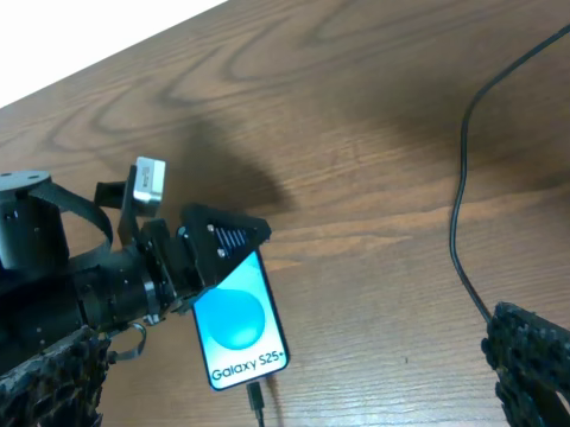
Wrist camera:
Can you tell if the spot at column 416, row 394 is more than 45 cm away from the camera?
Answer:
no
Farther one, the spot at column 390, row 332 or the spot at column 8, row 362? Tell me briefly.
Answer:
The spot at column 390, row 332.
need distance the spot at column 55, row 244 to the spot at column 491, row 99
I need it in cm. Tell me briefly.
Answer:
Somewhere around 37.9 cm.
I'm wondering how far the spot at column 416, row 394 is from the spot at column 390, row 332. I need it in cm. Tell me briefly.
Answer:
Just about 5.3 cm.
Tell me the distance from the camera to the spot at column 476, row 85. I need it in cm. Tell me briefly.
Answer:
Roughly 36.3 cm.
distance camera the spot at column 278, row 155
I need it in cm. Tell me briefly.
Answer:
It's about 41.7 cm away.
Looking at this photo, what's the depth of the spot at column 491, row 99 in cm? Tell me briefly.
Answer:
35.6 cm.
